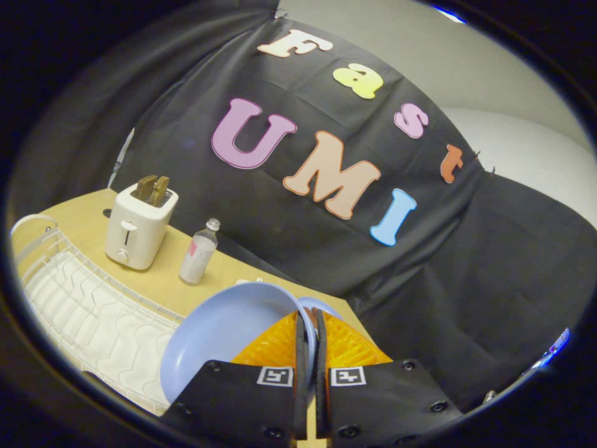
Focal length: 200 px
Query: Depth reading at the surface at (275, 221), in cm? Digits only.
Result: 80.8
Query: Which is further off, the surface at (421, 172) or the wooden table at (223, 273)?
Result: surface at (421, 172)
Query: Work out how far the surface at (400, 142) is from the camera's viewpoint. Report lengths in cm. Digits only.
Result: 81.2
Query: Out of the surface at (298, 129) and the surface at (257, 255), which one is the farther away?
Result: surface at (257, 255)
Query: Depth estimate for the surface at (311, 238), please. Report lengths in cm. Digits only.
Result: 85.5
Query: Please compute the straight-line distance between the wooden table at (223, 273) and the surface at (257, 255). Report lengths in cm. Digits only.
Result: 25.4
